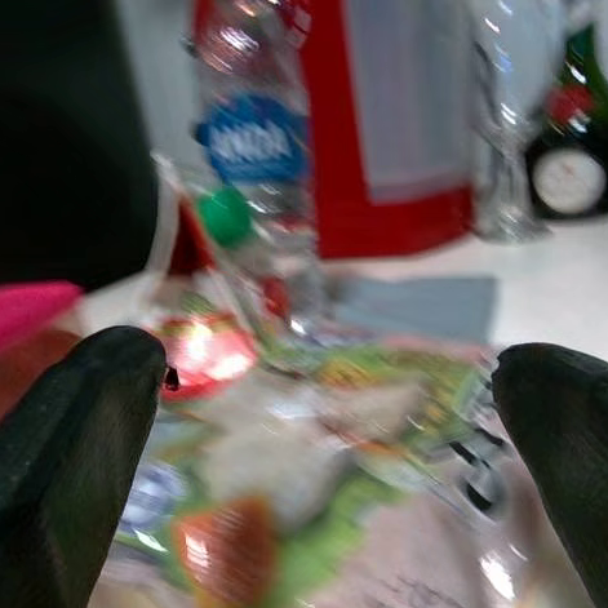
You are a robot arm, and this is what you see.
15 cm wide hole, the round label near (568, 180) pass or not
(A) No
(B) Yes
B
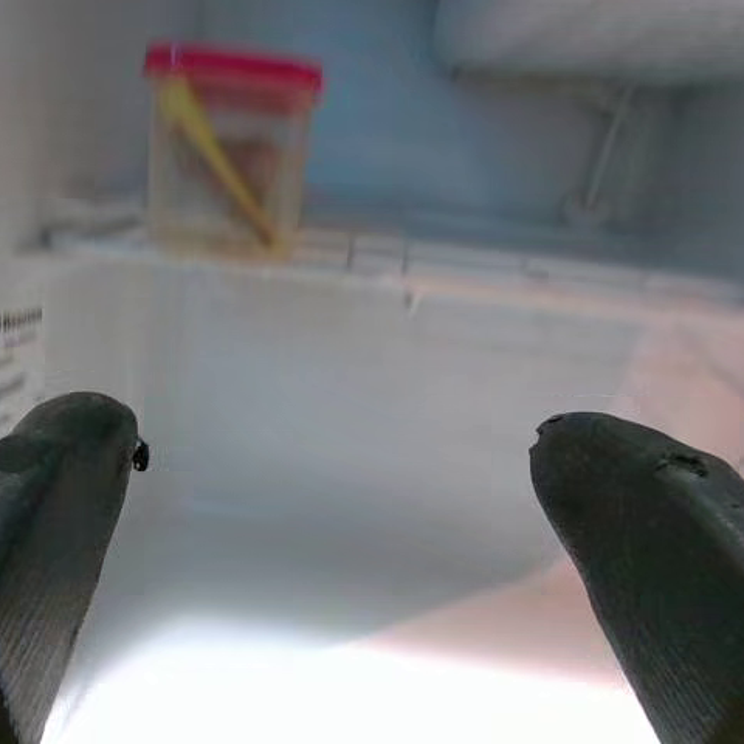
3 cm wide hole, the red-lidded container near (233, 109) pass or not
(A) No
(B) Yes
A
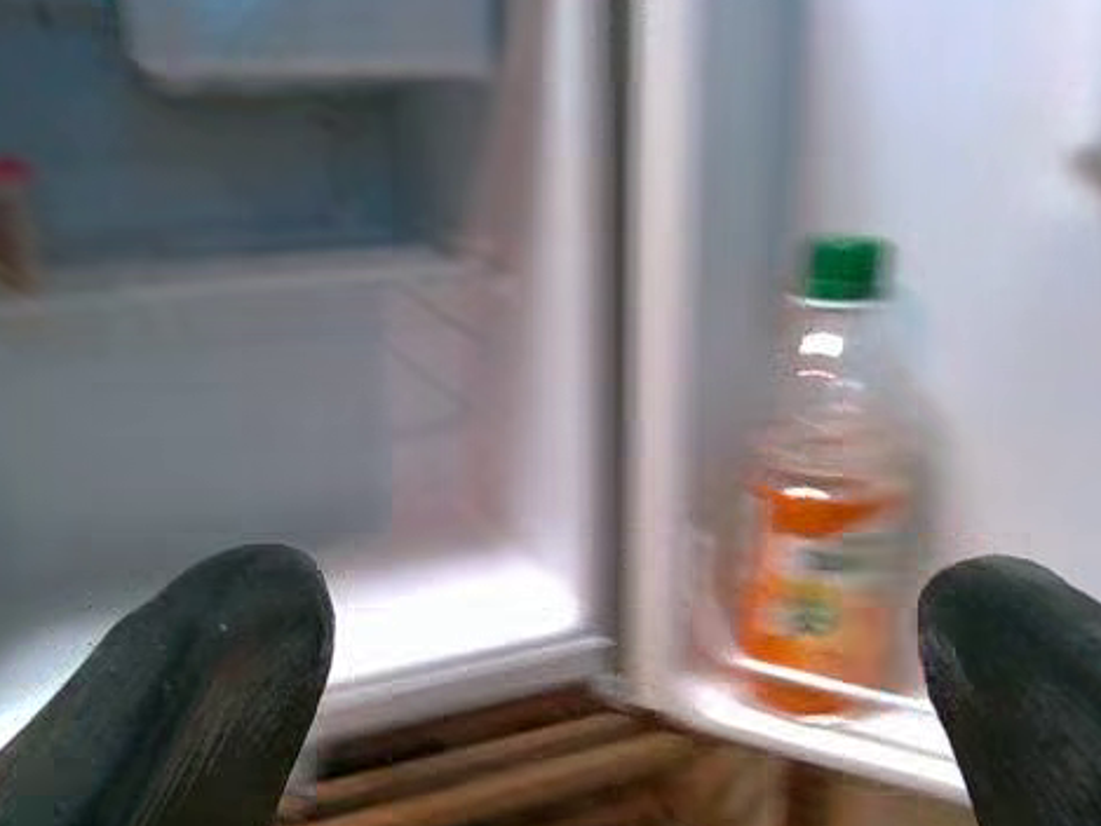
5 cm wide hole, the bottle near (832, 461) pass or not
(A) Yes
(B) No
B
